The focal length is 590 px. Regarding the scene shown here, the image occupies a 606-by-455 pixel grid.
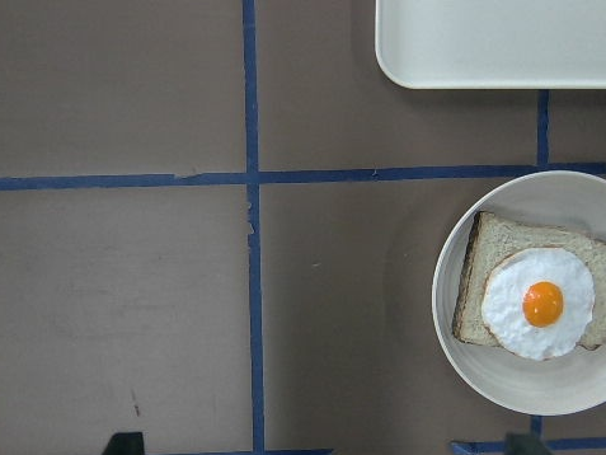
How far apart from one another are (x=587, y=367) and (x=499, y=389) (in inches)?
3.14

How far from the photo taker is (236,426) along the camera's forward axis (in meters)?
0.50

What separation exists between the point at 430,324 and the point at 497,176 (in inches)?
5.35

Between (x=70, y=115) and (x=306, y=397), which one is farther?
(x=306, y=397)

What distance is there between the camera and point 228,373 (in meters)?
0.49

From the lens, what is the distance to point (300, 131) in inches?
19.00

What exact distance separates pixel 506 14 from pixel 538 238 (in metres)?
0.18

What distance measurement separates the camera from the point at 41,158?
0.47 meters

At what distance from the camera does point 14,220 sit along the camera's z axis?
1.545ft

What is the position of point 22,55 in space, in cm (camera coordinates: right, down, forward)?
(-22.4, -13.7, 46.1)

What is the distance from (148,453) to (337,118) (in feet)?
1.06

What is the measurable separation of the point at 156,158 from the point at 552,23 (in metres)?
0.34

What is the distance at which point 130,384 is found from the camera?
1.602 ft

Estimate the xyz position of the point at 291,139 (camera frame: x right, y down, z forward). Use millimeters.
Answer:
(-10, -72, 482)

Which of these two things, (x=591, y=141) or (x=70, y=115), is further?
(x=591, y=141)

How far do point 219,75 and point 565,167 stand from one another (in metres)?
0.30

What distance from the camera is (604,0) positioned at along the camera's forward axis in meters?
0.49

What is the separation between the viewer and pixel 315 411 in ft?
1.65

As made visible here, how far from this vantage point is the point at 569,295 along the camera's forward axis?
0.48m

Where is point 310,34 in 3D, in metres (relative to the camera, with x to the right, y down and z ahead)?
(0.006, -0.155, 0.477)
